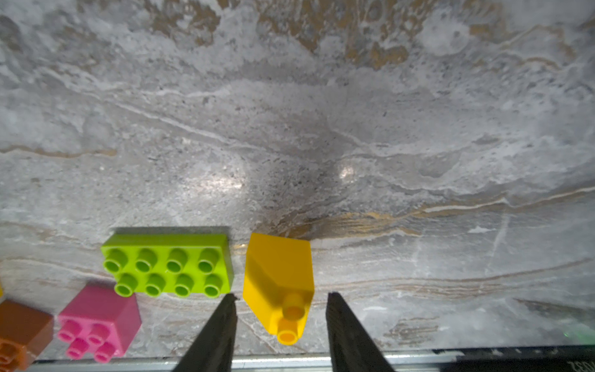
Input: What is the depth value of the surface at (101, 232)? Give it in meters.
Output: Around 0.114 m.
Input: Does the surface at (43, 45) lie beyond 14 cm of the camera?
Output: No.
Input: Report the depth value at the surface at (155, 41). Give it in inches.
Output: Around 3.0 in.
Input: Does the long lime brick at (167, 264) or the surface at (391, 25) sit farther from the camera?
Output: The long lime brick at (167, 264).
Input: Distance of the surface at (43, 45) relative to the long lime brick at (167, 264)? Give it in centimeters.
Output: Around 9.7 cm.
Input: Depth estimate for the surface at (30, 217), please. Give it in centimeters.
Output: Around 10.9 cm.
